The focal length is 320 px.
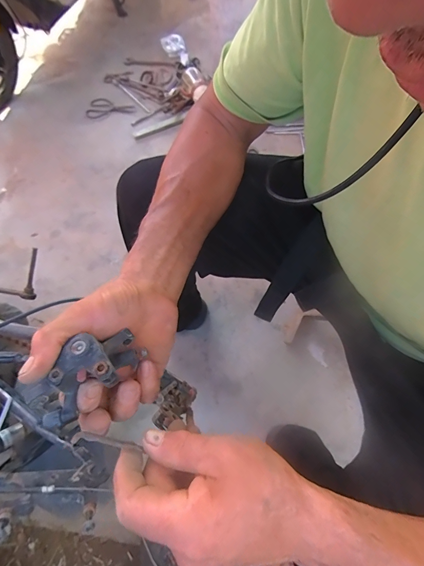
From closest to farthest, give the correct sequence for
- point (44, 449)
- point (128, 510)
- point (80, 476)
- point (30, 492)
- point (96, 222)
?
point (128, 510) → point (30, 492) → point (80, 476) → point (44, 449) → point (96, 222)

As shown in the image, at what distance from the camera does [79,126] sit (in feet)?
4.023

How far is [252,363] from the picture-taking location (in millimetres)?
811

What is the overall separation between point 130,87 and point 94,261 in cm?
82.8

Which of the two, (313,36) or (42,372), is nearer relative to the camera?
(42,372)

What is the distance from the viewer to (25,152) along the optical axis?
1.153 meters

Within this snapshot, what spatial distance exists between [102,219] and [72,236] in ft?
0.354

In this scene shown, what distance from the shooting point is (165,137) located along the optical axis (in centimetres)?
119.1

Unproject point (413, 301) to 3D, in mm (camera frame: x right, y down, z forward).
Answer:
(184, 17, 288)

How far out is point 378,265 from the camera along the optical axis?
0.311m

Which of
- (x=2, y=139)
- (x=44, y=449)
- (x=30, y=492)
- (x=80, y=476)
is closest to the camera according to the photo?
(x=30, y=492)

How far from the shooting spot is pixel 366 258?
1.057 ft

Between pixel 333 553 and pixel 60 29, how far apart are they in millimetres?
2118

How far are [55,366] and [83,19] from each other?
6.748 ft

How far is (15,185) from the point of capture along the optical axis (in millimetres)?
1097

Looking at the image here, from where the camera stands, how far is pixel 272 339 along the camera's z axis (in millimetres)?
834

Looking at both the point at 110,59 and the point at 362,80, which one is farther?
the point at 110,59

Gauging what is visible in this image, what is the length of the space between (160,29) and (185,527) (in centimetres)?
185.9

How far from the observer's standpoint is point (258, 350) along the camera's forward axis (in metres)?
0.826

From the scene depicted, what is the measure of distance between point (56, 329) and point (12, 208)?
1.028m

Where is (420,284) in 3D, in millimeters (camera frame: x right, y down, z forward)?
(179, 1, 273)

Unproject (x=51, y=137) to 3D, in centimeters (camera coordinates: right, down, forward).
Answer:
(-60.0, -54.5, 118.6)
